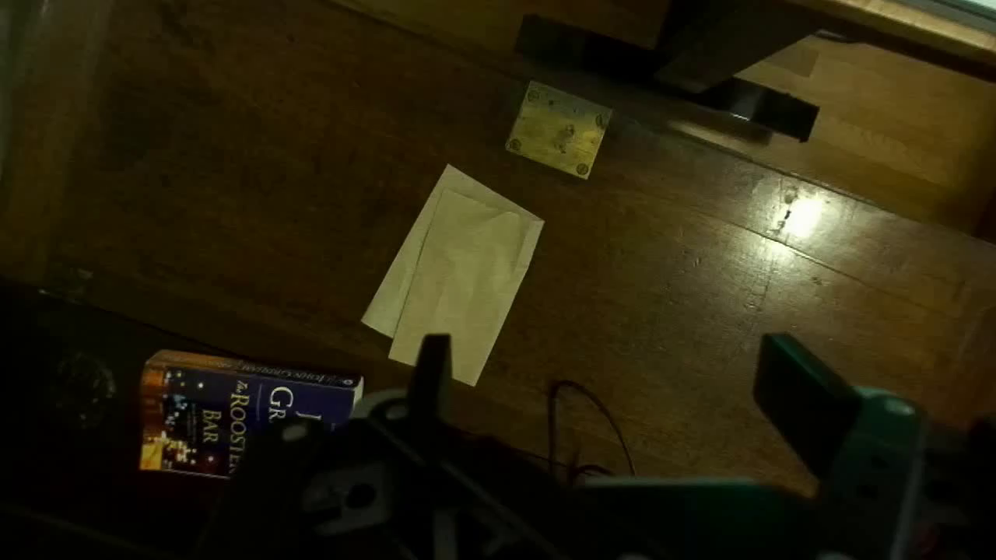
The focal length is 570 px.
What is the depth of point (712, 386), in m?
0.547
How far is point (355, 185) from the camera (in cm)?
52.2
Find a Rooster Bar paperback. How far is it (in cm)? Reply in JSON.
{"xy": [215, 397], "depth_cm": 51.0}
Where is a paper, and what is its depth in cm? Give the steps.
Pixel: (457, 269)
Opposite edges: (411, 364), (503, 197)
Size in the image = sqrt((503 - 411)^2 + (364 - 197)^2) = 191 px
Real size ≈ 17.8 cm
Depth = focal length * real size / size in the image = 570 * 17.8 / 191 = 53.1 cm
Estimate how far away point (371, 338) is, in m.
0.536
